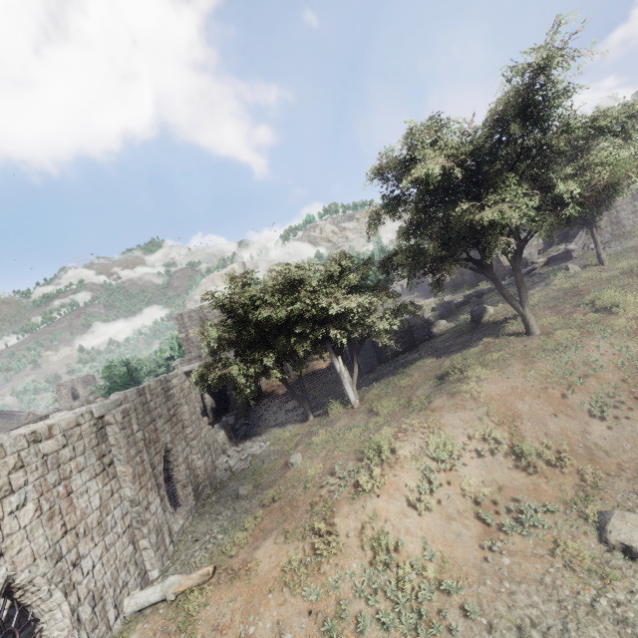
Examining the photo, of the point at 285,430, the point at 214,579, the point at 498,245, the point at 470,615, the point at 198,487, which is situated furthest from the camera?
the point at 285,430

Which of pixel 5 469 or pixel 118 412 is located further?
pixel 118 412

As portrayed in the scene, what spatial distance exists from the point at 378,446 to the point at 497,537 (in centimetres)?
423

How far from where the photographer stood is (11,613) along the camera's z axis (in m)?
10.9

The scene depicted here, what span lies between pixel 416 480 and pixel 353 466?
2.21 metres

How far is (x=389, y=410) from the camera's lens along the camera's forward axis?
14.8m

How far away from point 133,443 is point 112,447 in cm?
74

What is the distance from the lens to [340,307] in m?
15.5

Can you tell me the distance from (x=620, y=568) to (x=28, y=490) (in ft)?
47.0

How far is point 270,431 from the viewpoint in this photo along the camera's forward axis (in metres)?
22.2

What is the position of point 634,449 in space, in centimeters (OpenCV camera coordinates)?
(1012, 417, 1023)

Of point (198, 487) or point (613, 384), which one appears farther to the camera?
point (198, 487)

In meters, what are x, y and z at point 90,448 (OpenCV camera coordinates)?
(-7.08, 3.99, 9.87)

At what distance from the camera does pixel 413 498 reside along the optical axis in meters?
9.48

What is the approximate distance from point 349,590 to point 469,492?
476 cm

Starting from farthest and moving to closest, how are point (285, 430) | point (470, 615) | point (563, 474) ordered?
1. point (285, 430)
2. point (563, 474)
3. point (470, 615)

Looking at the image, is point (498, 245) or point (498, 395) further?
point (498, 245)

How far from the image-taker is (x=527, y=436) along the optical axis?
11219 mm

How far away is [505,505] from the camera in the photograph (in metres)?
9.78

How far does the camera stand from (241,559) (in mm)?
9469

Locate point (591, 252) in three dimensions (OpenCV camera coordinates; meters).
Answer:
(22.52, -5.47, 26.34)

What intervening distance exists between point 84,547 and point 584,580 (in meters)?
12.6

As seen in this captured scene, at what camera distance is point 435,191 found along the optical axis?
50.1 feet
